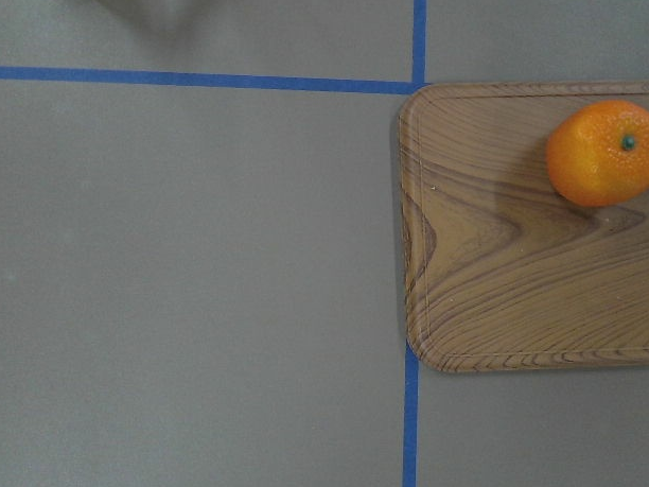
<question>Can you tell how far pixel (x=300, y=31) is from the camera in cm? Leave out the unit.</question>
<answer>38.6</answer>
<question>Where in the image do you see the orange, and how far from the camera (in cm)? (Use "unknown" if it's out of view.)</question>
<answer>(x=604, y=152), 31.7 centimeters</answer>
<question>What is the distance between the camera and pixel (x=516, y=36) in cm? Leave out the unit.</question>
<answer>38.7</answer>
